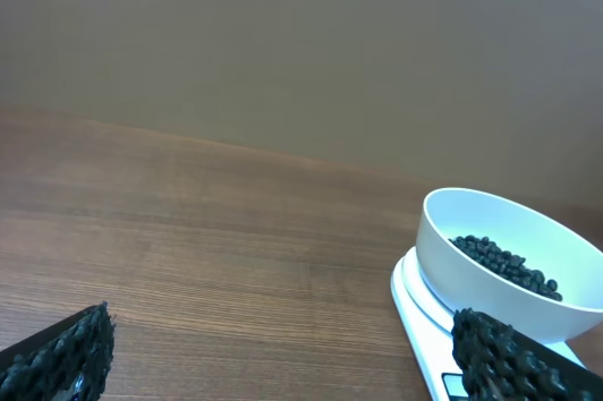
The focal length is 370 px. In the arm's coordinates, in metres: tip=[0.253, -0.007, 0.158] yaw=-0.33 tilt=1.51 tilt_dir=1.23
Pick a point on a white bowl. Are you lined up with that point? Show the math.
White bowl: at (464, 212)
Spot straight below the gripper: below the image
Error right in the image ≈ 0.206 m
Error up in the image ≈ 0.266 m
Image right, in the arm's axes = (cos(yaw), sin(yaw)) = (cos(-0.33), sin(-0.33)) = (0.946, -0.324)
Image up, in the arm's axes = (-sin(yaw), cos(yaw)) = (0.324, 0.946)
Move = error right × image right + error up × image up = 0.206 × (0.946, -0.324) + 0.266 × (0.324, 0.946) = (0.281, 0.185) m
Target = tip + move = (0.253, -0.007) + (0.281, 0.185) = (0.534, 0.178) m
Length of the move = √(0.281² + 0.185²) = 0.336 m
Lined up (within 0.02 m)? 0.336 ≥ 0.02, so no
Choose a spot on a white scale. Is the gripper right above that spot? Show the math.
White scale: at (425, 315)
Spot straight below the gripper: below the image
Error right in the image ≈ 0.150 m
Error up in the image ≈ 0.163 m
Image right, in the arm's axes = (cos(yaw), sin(yaw)) = (cos(-0.33), sin(-0.33)) = (0.946, -0.324)
Image up, in the arm's axes = (-sin(yaw), cos(yaw)) = (0.324, 0.946)
Move = error right × image right + error up × image up = 0.150 × (0.946, -0.324) + 0.163 × (0.324, 0.946) = (0.195, 0.106) m
Target = tip + move = (0.253, -0.007) + (0.195, 0.106) = (0.448, 0.099) m
Length of the move = √(0.195² + 0.106²) = 0.222 m
Lined up (within 0.02 m)? 0.222 ≥ 0.02, so no
